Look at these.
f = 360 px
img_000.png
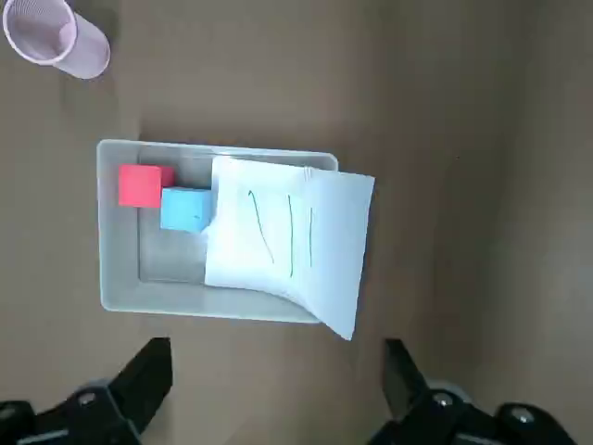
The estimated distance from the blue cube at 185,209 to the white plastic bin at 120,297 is 17 cm.
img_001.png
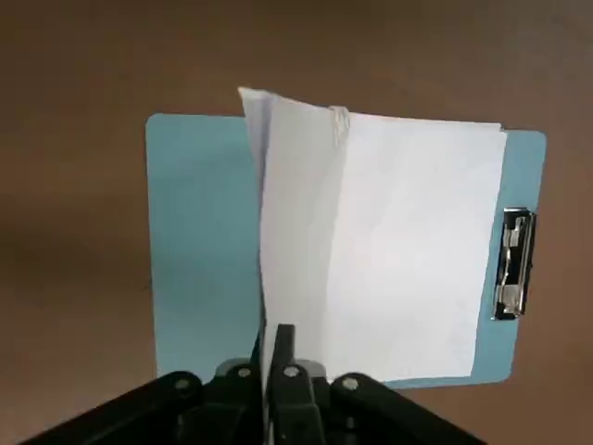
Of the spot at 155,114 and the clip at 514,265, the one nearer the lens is the spot at 155,114.
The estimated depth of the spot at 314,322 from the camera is 28 cm.
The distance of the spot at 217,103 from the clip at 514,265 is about 27 cm.
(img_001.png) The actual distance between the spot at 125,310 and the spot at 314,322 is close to 14 cm.
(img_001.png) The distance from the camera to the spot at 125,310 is 27 cm.
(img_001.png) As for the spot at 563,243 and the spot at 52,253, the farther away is the spot at 563,243.
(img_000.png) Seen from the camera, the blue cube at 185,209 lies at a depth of 53 cm.
